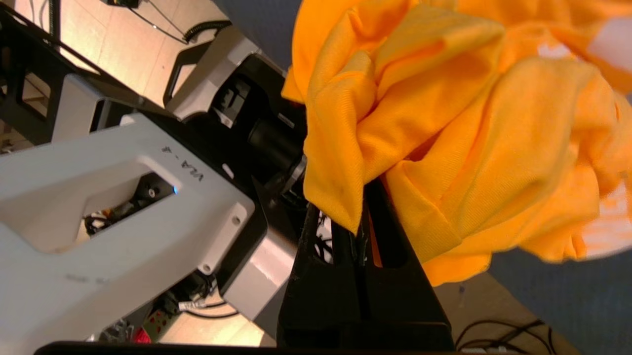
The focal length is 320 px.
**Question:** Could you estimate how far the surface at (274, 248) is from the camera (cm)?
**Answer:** 38.1 cm

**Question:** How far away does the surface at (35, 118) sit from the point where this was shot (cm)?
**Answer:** 43.0 cm

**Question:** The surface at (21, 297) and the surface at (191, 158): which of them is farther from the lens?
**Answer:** the surface at (191, 158)

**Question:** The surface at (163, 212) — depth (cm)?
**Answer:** 30.9 cm

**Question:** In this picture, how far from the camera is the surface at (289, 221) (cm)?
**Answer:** 40.6 cm

